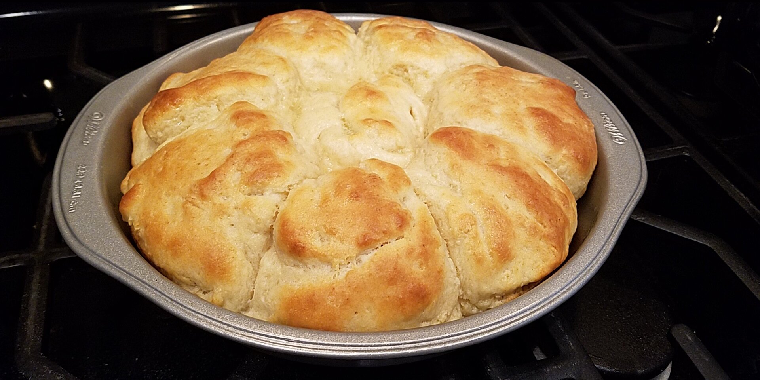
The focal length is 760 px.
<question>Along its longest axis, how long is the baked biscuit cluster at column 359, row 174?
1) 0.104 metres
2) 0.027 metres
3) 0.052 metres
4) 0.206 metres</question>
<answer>4)</answer>
